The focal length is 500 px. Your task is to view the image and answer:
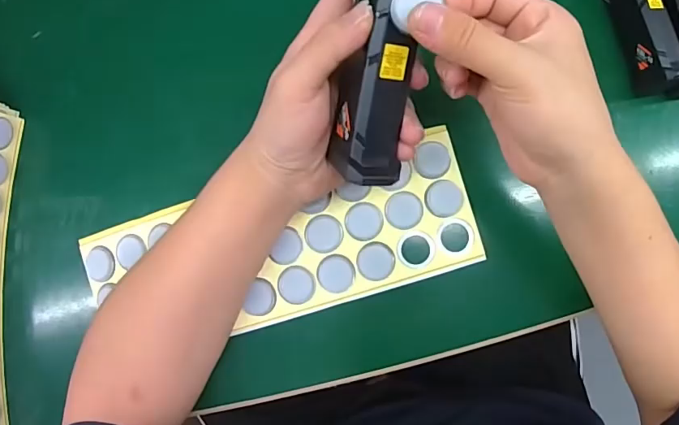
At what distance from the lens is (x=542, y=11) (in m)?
0.239

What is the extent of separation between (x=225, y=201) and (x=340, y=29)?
0.125 metres

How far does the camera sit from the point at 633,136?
0.374m

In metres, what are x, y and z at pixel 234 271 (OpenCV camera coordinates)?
(-0.071, 0.038, 0.327)

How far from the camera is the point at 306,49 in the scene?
0.873 ft

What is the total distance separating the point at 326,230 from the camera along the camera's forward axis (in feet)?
1.229

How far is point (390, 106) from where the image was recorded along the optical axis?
273mm

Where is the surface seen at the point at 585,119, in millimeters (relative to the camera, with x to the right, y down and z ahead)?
(122, -49, 225)

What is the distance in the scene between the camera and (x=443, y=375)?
515 millimetres

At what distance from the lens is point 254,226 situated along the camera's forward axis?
0.321m

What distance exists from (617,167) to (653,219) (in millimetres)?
41

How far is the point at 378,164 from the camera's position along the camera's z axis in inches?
11.15

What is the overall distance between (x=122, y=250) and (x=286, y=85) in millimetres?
204

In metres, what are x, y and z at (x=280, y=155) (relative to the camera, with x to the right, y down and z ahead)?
(-0.035, -0.033, 0.292)

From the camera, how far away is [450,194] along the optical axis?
0.370 meters
